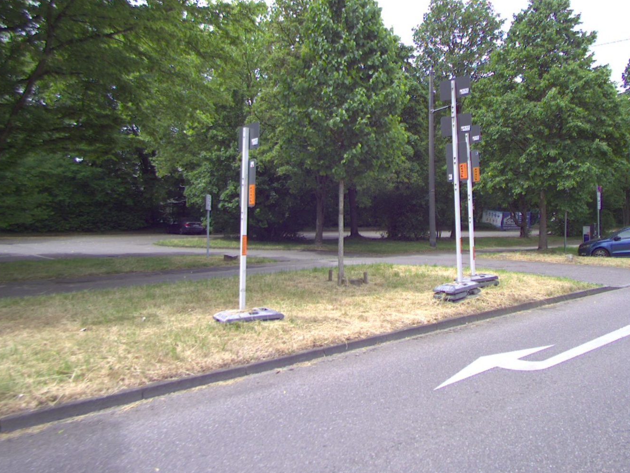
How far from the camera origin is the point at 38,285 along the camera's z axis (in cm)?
1038

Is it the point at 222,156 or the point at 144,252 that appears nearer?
the point at 144,252

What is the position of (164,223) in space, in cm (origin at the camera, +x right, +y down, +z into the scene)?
(-1367, -120, 4351)

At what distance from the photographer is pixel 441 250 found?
22.1 metres

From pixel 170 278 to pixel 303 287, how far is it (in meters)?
4.20

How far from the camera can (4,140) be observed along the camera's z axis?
1204cm

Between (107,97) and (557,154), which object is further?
(557,154)

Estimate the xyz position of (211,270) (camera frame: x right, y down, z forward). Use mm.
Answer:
(-2890, 897, 13301)

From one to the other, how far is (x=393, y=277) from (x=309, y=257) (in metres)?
7.45

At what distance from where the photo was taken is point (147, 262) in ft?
47.2

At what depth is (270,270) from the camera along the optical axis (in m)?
13.2

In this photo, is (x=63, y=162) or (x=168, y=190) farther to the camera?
(x=168, y=190)

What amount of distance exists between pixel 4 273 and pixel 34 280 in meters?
1.44

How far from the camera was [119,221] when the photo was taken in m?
39.3

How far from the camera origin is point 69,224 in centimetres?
3667

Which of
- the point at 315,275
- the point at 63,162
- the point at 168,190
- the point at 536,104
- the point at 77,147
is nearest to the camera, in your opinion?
the point at 315,275

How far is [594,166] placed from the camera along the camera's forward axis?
1747cm

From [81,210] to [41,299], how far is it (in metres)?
32.3

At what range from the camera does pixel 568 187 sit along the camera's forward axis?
1887 cm

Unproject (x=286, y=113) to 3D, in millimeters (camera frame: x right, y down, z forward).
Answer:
(-553, -2308, 9163)

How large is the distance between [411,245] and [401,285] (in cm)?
1426

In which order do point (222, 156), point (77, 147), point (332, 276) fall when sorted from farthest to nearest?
point (222, 156), point (77, 147), point (332, 276)

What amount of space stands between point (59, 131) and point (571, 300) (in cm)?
1308
